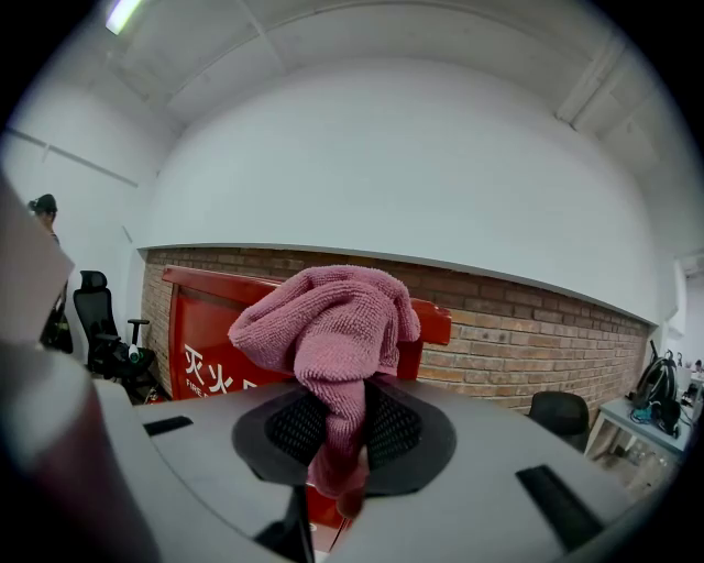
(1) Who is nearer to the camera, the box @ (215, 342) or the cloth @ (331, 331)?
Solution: The cloth.
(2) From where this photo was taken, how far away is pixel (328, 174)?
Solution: Roughly 59.8 cm.
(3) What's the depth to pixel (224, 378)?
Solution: Roughly 14.1 cm.
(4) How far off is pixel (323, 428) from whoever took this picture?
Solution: Roughly 6.4 cm.
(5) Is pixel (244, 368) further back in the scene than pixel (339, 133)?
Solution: No.
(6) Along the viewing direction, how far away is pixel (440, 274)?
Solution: Roughly 59.6 cm.
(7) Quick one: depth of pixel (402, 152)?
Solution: Roughly 54.5 cm.
